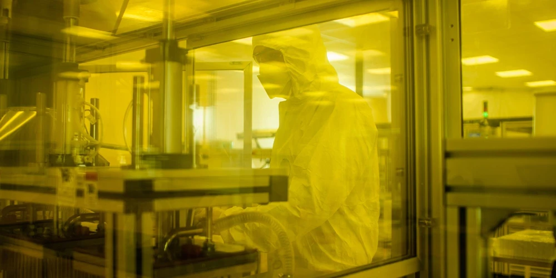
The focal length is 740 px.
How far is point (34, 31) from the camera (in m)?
3.058
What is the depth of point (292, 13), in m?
2.929
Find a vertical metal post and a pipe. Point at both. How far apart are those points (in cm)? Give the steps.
Vertical metal post: pixel (190, 104), depth ~ 232.3 cm
Pipe: pixel (137, 122), depth ~ 217.2 cm
Offset in the image plane ~ 15.1 cm
Depth offset = 232.3 - 217.2 = 15.1 cm
Distance = sqrt(offset in the image plane**2 + depth offset**2) = sqrt(15.1**2 + 15.1**2) = 21.4 cm
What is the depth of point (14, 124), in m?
2.626
